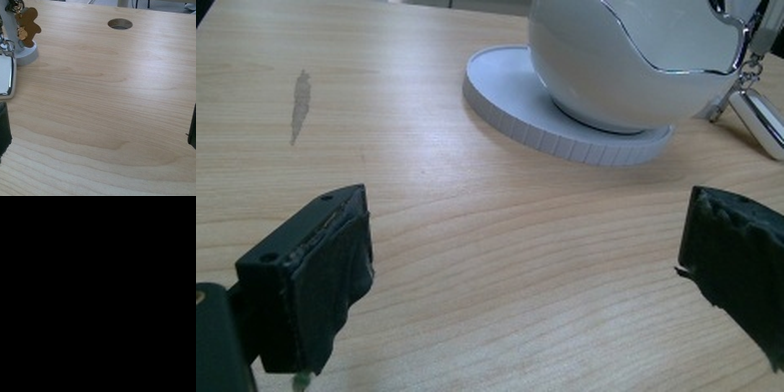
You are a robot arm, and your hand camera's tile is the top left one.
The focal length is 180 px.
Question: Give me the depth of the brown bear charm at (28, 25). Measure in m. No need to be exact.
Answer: ~0.25 metres

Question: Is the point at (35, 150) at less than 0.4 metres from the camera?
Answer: Yep

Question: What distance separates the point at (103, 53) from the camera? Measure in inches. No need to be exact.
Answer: ~12 inches

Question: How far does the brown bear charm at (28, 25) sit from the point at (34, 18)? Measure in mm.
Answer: ~12 millimetres

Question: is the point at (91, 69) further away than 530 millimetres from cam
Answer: Nope

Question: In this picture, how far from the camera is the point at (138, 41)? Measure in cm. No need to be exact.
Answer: ~32 centimetres

